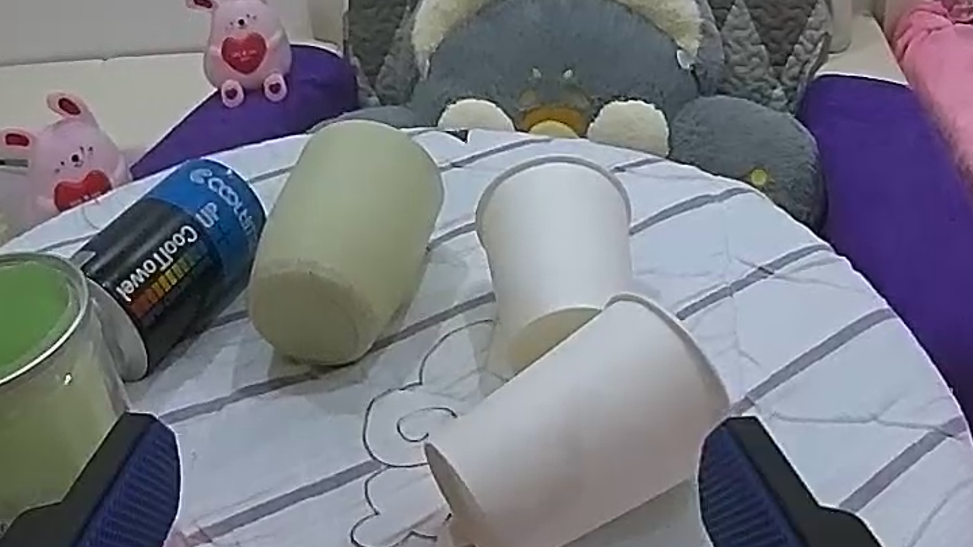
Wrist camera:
After a 90-degree counterclockwise rotation of the image, is the pale green cup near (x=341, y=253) positioned above or below the grey cat plush?

below

Suppose the grey cat plush gets packed so it sits right over the pale green cup. In the photo, does the grey cat plush move right or left?

left

Suppose one were moved onto the camera's line of sight to the other, both keeping their distances. Which of the pale green cup or the grey cat plush would do the blocking?

the pale green cup

In a Cartesian frame with y pointing up over the image, would subtracting the y of the grey cat plush from the y of the pale green cup give a positive or negative number?

negative

